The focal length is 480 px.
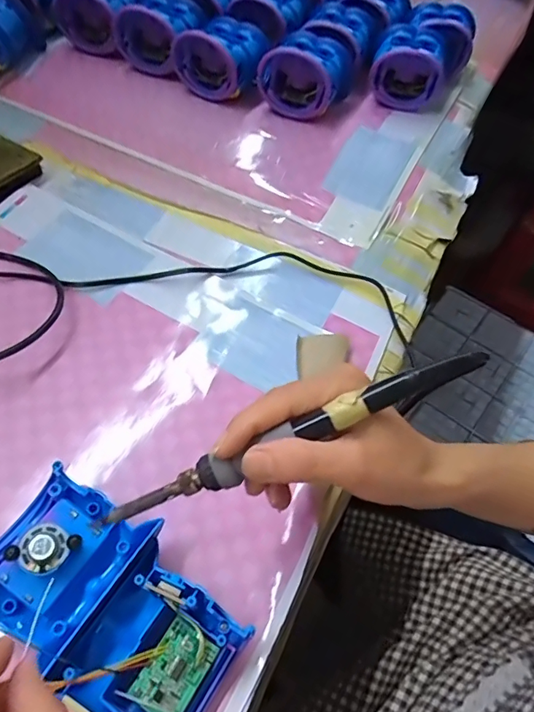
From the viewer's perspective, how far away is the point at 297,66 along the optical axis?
49.5cm

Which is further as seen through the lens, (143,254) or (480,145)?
(480,145)

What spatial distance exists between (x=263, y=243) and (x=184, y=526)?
0.266 m

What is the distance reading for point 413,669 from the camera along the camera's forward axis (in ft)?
1.375

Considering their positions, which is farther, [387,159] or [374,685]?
[387,159]

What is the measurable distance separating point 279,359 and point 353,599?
32.7 centimetres

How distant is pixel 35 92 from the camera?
0.566 metres

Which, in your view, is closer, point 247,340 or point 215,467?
point 215,467

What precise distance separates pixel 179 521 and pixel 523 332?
0.928m

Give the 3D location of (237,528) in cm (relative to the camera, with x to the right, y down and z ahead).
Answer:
(-1.9, 11.3, 31.6)

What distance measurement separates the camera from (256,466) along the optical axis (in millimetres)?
234

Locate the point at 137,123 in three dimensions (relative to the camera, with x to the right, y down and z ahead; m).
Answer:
(-0.145, -0.260, 0.541)

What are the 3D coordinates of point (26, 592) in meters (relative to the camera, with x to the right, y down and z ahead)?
(-0.134, 0.132, 0.269)

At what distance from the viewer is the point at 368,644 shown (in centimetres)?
52.8

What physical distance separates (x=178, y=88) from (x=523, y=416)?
787 millimetres

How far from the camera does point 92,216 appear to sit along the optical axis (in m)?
0.461

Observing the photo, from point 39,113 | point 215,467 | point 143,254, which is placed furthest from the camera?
point 39,113

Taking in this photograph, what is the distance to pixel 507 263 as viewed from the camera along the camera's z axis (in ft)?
4.046

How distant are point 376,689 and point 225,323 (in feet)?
1.108

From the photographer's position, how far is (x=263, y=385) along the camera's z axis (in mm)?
376

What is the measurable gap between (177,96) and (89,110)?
0.101m

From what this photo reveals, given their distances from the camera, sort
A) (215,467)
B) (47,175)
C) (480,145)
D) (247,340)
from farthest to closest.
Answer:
(480,145) → (47,175) → (247,340) → (215,467)

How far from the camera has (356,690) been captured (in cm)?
41.5
